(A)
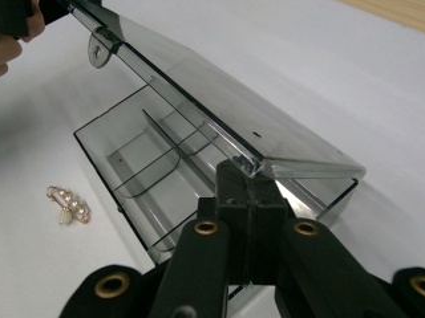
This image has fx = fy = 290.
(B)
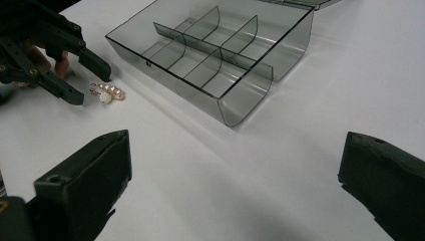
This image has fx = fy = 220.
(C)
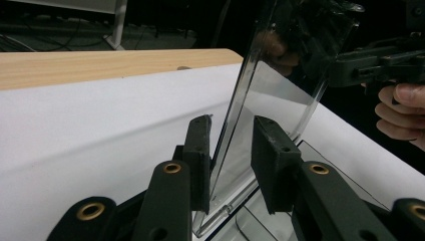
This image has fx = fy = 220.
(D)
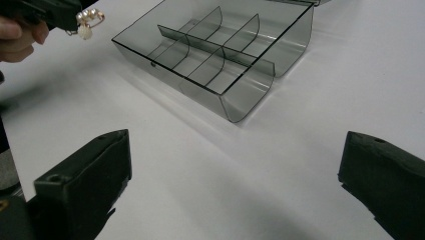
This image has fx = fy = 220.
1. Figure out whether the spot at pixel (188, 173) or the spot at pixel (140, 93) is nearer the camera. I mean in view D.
The spot at pixel (188, 173).
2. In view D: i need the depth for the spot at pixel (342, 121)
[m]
It's roughly 0.164 meters from the lens.
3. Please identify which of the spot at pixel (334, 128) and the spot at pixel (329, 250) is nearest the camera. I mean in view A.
That would be the spot at pixel (329, 250).
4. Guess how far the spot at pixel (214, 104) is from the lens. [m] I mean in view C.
It's about 0.317 meters away.
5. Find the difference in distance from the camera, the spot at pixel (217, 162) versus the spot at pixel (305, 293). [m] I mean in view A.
Close to 0.191 meters.
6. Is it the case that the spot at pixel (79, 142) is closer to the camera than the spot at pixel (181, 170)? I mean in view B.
No.
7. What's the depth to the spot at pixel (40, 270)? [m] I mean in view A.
Roughly 0.226 meters.
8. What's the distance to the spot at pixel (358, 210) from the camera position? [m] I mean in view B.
The depth is 0.129 meters.
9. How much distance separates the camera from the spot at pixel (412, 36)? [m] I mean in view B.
Its depth is about 0.196 meters.
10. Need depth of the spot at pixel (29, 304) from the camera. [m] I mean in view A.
Roughly 0.213 meters from the viewpoint.
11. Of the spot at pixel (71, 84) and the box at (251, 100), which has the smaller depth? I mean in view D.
the box at (251, 100)
